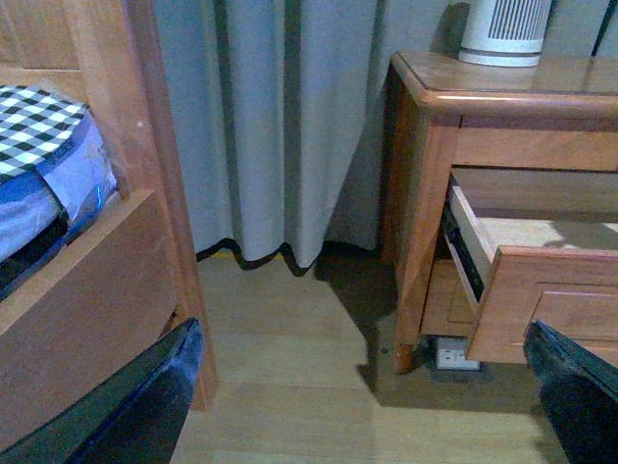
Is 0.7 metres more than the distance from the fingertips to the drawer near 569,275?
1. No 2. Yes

2. Yes

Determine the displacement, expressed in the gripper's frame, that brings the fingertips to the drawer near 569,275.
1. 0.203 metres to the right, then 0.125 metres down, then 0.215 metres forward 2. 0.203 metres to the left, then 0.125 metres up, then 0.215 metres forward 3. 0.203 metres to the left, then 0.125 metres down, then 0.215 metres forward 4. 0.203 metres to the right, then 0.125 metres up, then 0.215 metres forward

1. 0.203 metres to the right, then 0.125 metres down, then 0.215 metres forward

